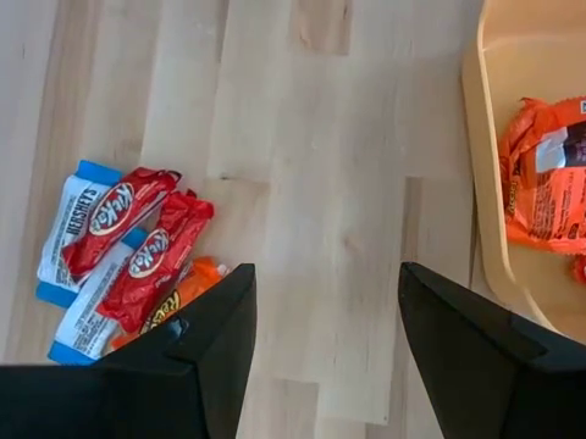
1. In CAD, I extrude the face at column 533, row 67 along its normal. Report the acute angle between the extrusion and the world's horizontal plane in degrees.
Approx. 89°
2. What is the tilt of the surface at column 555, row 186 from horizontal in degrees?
Approx. 19°
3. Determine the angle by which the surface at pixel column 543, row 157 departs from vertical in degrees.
Approx. 56°
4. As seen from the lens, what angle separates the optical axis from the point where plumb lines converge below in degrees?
Approx. 7°
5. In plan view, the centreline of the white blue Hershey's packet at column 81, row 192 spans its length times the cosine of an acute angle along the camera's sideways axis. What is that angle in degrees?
Approx. 73°
